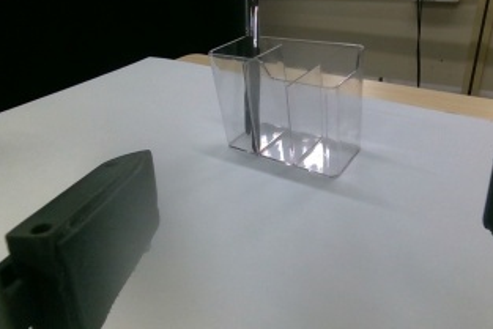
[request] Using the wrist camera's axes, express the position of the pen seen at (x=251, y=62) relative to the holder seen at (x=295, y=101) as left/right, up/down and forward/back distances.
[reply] Left 36 millimeters, up 33 millimeters, forward 6 millimeters
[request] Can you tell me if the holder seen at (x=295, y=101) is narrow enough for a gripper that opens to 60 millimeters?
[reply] No
